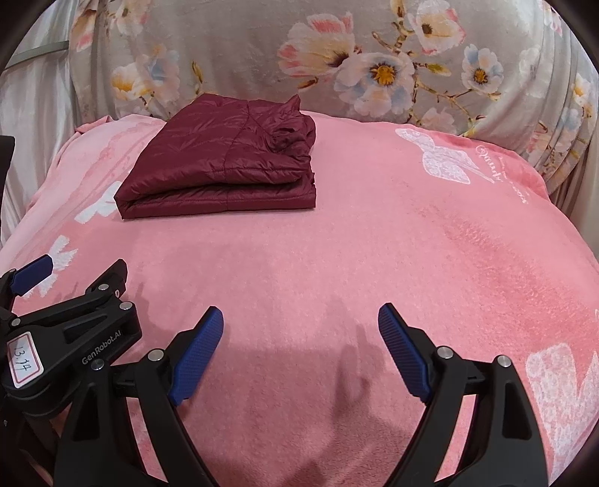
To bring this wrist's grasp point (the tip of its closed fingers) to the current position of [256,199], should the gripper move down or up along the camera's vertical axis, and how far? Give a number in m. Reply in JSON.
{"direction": "up", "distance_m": 0.082}

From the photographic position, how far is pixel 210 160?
217 millimetres

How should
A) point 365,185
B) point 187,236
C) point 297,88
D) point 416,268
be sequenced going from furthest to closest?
1. point 297,88
2. point 365,185
3. point 187,236
4. point 416,268

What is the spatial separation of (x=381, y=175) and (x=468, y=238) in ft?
0.527

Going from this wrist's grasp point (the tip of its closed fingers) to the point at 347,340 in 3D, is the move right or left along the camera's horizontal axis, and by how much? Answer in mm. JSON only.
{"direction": "right", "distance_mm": 30}

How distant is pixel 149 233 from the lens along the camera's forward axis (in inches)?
8.49

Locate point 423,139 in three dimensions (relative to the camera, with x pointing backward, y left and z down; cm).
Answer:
(-49.3, -32.3, -26.7)

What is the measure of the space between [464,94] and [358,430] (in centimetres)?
74.0

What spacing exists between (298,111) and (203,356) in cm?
34.2

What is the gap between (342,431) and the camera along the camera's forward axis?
9.3 centimetres

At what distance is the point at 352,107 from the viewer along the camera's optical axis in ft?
1.721

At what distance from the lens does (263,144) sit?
0.859 feet

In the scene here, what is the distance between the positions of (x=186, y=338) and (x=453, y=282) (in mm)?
206

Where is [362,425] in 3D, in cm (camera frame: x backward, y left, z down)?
(-9.5, -3.5, 10.1)

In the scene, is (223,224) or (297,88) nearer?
(223,224)

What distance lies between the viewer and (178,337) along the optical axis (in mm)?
81

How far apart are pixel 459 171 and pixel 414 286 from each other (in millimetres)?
348

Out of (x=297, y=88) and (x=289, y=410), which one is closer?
(x=289, y=410)

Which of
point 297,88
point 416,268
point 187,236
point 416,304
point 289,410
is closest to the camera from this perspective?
point 289,410

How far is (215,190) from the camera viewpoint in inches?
9.26

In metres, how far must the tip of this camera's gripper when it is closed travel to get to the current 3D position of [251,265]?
0.072

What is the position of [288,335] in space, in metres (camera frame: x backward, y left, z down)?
(-0.140, 0.007, 0.060)

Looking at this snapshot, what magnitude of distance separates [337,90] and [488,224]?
1.519ft

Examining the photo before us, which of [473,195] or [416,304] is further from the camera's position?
[473,195]

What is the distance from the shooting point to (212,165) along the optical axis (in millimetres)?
216

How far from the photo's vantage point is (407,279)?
177mm

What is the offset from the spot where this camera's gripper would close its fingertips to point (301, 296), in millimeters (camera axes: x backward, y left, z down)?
(-34, 0, 3)
